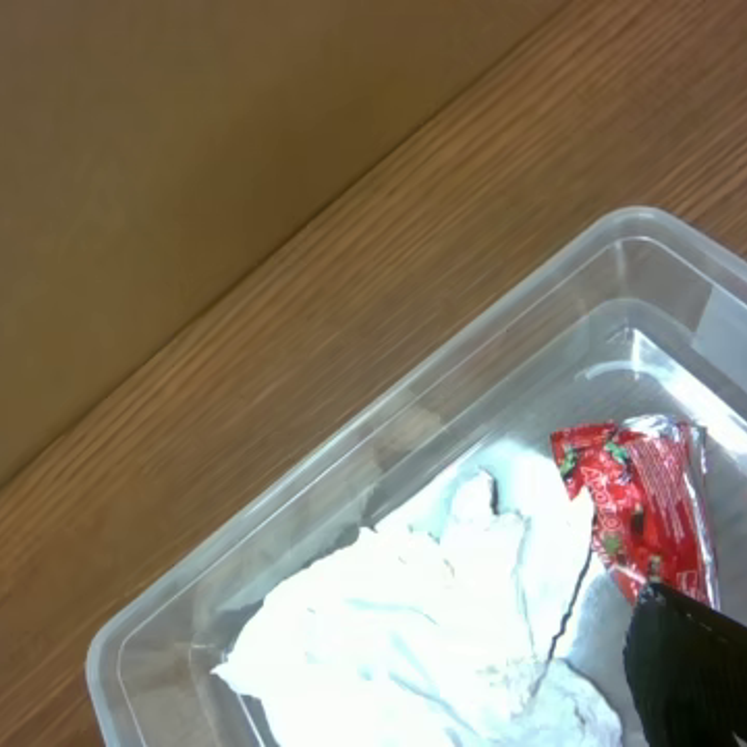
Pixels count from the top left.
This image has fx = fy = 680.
**Tell me the gap between the fingertips and the red wrapper at 631,459. I need it in cm. Digits only.**
26.3

